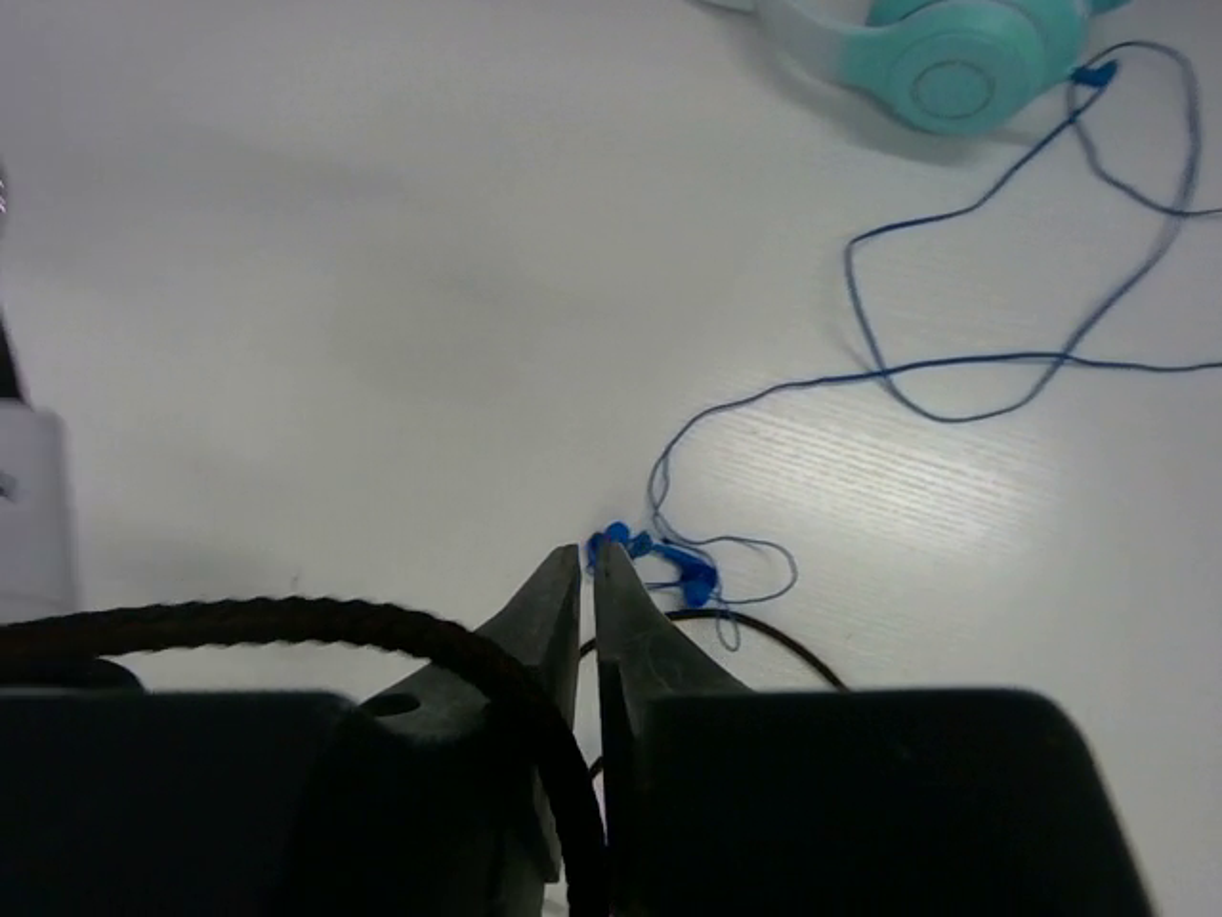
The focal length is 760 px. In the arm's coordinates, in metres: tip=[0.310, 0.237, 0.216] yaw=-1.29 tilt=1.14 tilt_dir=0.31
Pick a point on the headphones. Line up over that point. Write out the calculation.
Headphones: at (951, 65)
Spot straight below the gripper: (635, 618)
Gap right in the image ≈ 0.140 m
Gap up in the image ≈ 0.223 m
Image right, in the arm's axes = (cos(yaw), sin(yaw)) = (cos(-1.29), sin(-1.29)) = (0.277, -0.961)
Image up, in the arm's axes = (-sin(yaw), cos(yaw)) = (0.961, 0.277)
Move = gap right × image right + gap up × image up = 0.140 × (0.277, -0.961) + 0.223 × (0.961, 0.277) = (0.253, -0.073) m
New position = tip + move = (0.310, 0.237) + (0.253, -0.073) = (0.563, 0.164) m
Length of the move = √(0.253² + (-0.073)²) = 0.263 m
Lined up before the move (within 0.02 m)? 0.263 ≥ 0.02, so no
